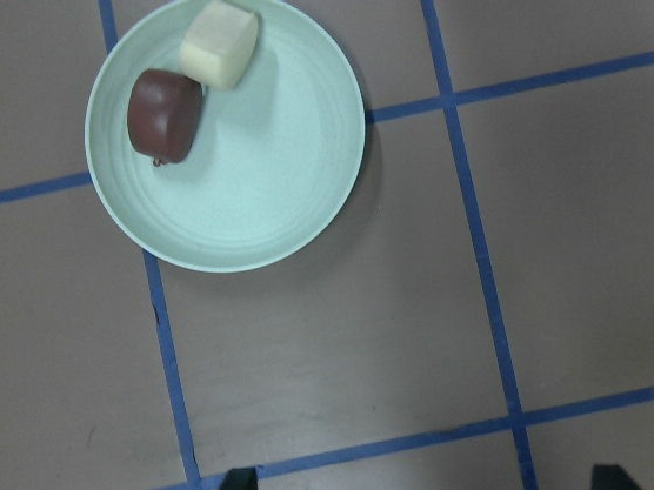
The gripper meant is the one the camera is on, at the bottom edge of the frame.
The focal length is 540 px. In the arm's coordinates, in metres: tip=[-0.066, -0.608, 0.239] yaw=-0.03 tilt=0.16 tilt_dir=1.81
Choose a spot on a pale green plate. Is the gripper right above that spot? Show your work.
Pale green plate: pixel (266, 175)
Going straight down, the gripper lands at: (409, 376)
Gap right in the image ≈ -0.105 m
Gap up in the image ≈ 0.149 m
Image right, in the arm's axes = (cos(yaw), sin(yaw)) = (cos(-0.03), sin(-0.03)) = (1.000, -0.030)
Image up, in the arm's axes = (-sin(yaw), cos(yaw)) = (0.030, 1.000)
Move = gap right × image right + gap up × image up = -0.105 × (1.000, -0.030) + 0.149 × (0.030, 1.000) = (-0.101, 0.152) m
New position = tip + move = (-0.066, -0.608) + (-0.101, 0.152) = (-0.167, -0.456) m
Length of the move = √((-0.101)² + 0.152²) = 0.182 m
Lined up (within 0.02 m)? 0.182 ≥ 0.02, so no
